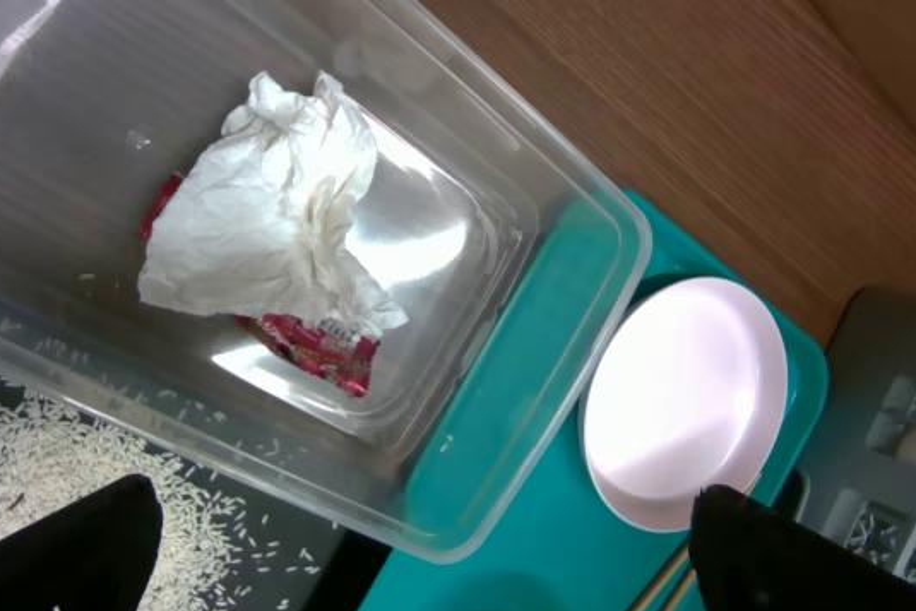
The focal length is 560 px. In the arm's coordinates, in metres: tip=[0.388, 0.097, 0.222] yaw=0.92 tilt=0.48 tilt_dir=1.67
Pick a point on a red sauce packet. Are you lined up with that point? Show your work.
Red sauce packet: pixel (333, 353)
Spot straight below the gripper: (286, 327)
Offset right in the picture ≈ 0.022 m
Offset up in the picture ≈ -0.014 m
Picture right, in the arm's axes = (cos(yaw), sin(yaw)) = (cos(0.92), sin(0.92)) = (0.606, 0.796)
Picture up, in the arm's axes = (-sin(yaw), cos(yaw)) = (-0.796, 0.606)
Move = offset right × picture right + offset up × picture up = 0.022 × (0.606, 0.796) + (-0.014) × (-0.796, 0.606) = (0.024, 0.009) m
New position = tip + move = (0.388, 0.097) + (0.024, 0.009) = (0.412, 0.106) m
Length of the move = √(0.024² + 0.009²) = 0.026 m
Lined up (within 0.02 m)? 0.026 ≥ 0.02, so no
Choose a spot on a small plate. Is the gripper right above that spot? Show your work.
Small plate: pixel (687, 394)
Spot straight below the gripper: (286, 327)
Offset right in the picture ≈ 0.290 m
Offset up in the picture ≈ -0.068 m
Picture right, in the arm's axes = (cos(yaw), sin(yaw)) = (cos(0.92), sin(0.92)) = (0.606, 0.796)
Picture up, in the arm's axes = (-sin(yaw), cos(yaw)) = (-0.796, 0.606)
Move = offset right × picture right + offset up × picture up = 0.290 × (0.606, 0.796) + (-0.068) × (-0.796, 0.606) = (0.230, 0.190) m
New position = tip + move = (0.388, 0.097) + (0.230, 0.190) = (0.618, 0.287) m
Length of the move = √(0.230² + 0.190²) = 0.298 m
Lined up (within 0.02 m)? 0.298 ≥ 0.02, so no
